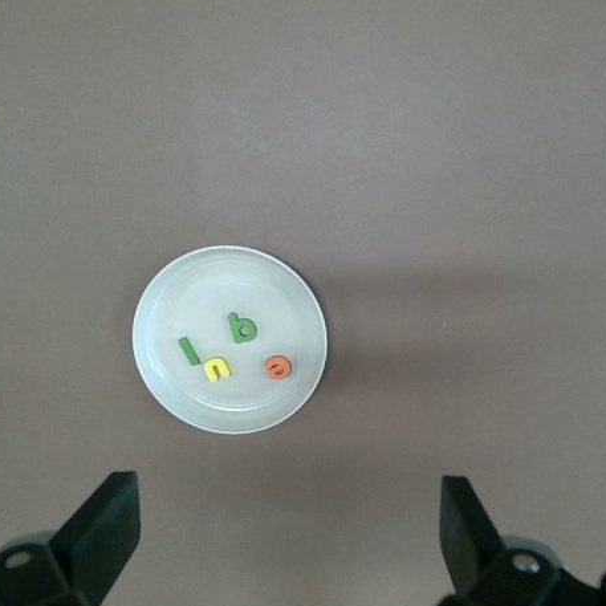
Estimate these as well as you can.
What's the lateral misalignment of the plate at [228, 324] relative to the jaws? 9 cm to the left
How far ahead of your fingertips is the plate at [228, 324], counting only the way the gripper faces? approx. 38 cm
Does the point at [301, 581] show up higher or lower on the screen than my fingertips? lower
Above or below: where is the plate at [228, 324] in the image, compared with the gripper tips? above
